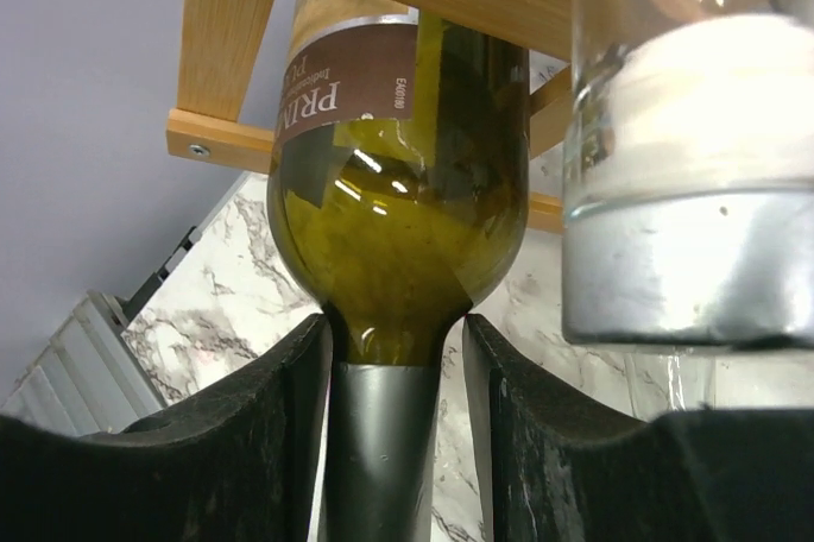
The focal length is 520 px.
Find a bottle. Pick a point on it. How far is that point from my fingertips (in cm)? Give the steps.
Where the fingertips would meet: pixel (399, 325), depth: about 14.9 cm
Bottle: pixel (398, 191), depth: about 11.1 cm
Ahead = object depth - fingertip depth = 11.1 - 14.9 = -3.8 cm
Right of the fingertips: about 0.1 cm
Down from the fingertips: about -3.3 cm
Distance = sqrt(ahead^2 + right^2 + down^2) = sqrt((-3.8)^2 + 0.1^2 + (-3.3)^2) = 5.0 cm
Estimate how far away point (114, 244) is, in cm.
39.1
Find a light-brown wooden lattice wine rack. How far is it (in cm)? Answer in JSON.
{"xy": [510, 4], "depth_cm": 10.3}
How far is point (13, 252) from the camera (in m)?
0.340
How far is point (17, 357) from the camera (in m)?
0.390
